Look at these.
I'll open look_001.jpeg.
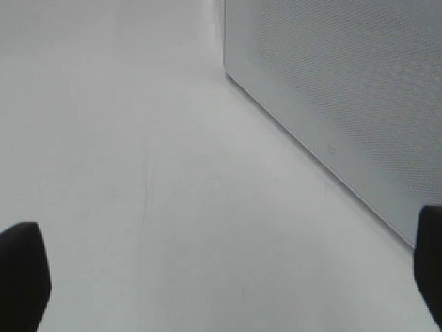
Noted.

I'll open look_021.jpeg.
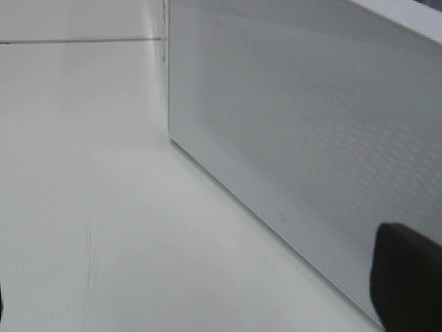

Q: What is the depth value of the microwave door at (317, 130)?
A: 36.7 centimeters
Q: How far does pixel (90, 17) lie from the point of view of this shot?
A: 75.3 centimeters
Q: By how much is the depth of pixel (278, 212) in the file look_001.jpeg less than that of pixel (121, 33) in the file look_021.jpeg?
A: 29.7 centimeters
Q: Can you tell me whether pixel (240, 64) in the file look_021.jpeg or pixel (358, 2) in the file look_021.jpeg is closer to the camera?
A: pixel (358, 2) in the file look_021.jpeg
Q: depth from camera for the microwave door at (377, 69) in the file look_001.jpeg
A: 33.2 centimeters
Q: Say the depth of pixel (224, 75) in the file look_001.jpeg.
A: 54.5 centimeters
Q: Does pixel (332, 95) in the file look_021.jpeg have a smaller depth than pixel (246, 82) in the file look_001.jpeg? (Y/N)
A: Y
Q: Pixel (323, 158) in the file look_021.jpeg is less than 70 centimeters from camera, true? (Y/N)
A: Y
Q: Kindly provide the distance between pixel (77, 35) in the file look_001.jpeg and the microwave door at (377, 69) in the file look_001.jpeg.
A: 41.6 centimeters
